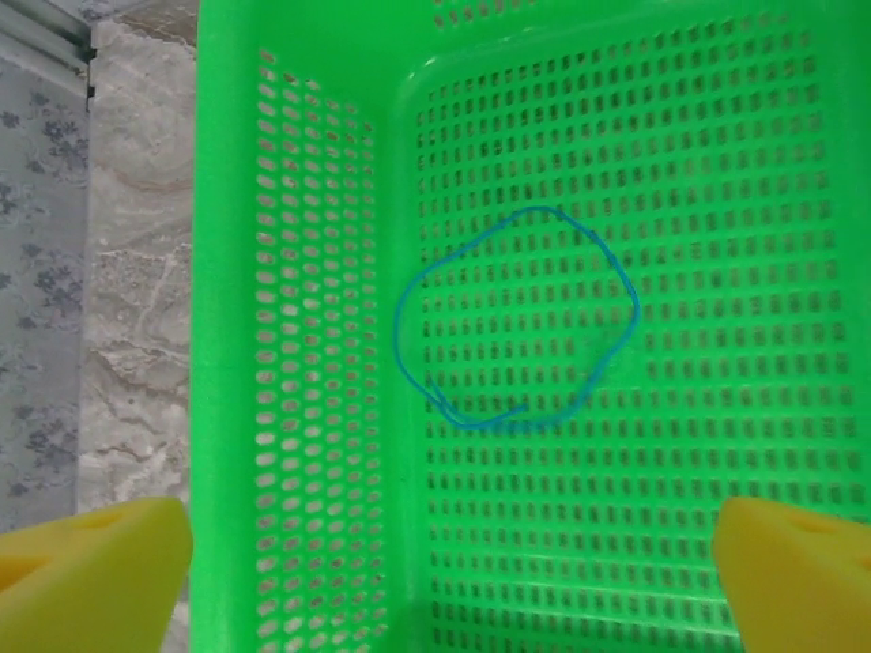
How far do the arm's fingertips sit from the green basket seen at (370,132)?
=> 209 mm
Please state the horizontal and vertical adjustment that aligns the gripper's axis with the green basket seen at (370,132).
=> left: 38 mm and up: 46 mm
